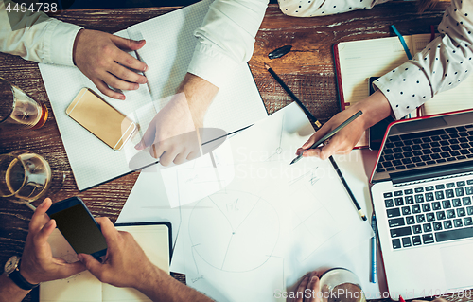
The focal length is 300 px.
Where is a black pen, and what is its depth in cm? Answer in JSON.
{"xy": [329, 134], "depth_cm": 50.3}
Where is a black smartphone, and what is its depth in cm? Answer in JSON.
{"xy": [378, 126], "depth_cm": 55.3}
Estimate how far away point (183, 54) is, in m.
0.573
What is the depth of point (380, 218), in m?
0.541
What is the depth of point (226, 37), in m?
0.540
